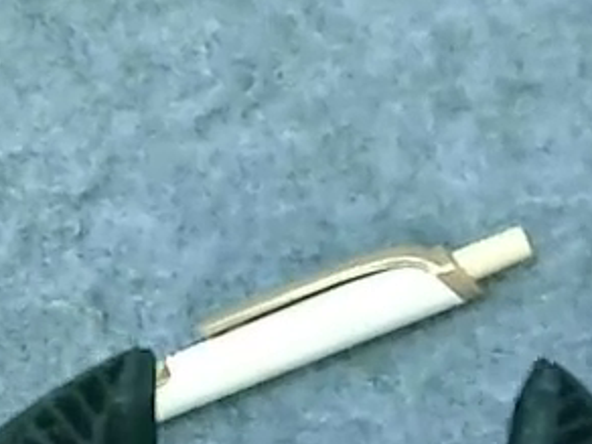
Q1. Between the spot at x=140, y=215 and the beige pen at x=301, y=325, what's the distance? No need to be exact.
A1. 4cm.

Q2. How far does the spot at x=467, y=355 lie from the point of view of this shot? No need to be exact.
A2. 16cm.

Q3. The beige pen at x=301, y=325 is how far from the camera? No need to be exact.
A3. 16cm.

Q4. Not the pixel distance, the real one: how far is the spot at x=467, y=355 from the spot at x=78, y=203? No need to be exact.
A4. 8cm.

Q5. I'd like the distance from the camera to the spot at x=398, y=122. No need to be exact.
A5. 15cm.

